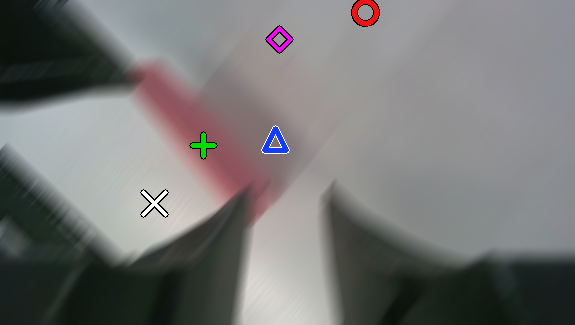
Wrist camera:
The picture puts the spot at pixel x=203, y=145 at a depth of 8.1 inches.
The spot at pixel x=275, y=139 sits 11.2 inches from the camera.
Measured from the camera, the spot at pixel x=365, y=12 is 11.3 inches away.
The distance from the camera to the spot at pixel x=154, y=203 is 11.4 inches.
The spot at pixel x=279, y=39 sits 11.5 inches from the camera.
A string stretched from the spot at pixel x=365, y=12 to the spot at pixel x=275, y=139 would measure 6.1 inches.
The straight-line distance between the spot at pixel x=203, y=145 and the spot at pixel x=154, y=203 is 4.8 inches.
